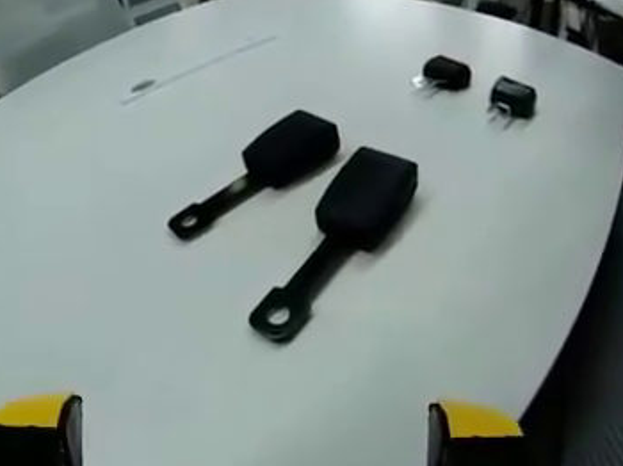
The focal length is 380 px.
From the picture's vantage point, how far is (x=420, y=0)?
737 mm

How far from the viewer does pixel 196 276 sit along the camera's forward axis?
0.25 meters

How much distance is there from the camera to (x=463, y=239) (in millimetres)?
250

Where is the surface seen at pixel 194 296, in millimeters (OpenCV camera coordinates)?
(-75, 42, 234)

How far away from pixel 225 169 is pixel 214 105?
14.0cm

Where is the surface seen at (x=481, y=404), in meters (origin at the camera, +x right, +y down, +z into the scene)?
(0.093, 0.090, 0.172)

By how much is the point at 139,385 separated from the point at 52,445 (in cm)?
13.5

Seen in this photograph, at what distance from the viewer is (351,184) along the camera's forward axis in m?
0.26

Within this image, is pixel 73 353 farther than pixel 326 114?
No

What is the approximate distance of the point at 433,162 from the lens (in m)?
0.31

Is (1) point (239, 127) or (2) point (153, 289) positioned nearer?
(2) point (153, 289)

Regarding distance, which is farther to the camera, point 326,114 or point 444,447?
point 326,114

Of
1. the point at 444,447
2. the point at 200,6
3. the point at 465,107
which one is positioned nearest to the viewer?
the point at 444,447

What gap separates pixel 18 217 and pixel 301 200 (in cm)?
30.1

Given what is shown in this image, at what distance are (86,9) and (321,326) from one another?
121.1cm

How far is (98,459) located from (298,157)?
0.26 m

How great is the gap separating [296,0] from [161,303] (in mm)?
837

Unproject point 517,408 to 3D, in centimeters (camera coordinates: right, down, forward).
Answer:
(11.4, 9.3, 16.6)

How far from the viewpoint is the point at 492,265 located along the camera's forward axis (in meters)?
0.23

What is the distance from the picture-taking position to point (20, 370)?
19.3 cm

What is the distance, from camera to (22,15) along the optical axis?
76.4cm

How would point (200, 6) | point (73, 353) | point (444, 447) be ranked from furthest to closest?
point (200, 6)
point (73, 353)
point (444, 447)

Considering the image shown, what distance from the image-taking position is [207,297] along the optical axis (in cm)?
23.3
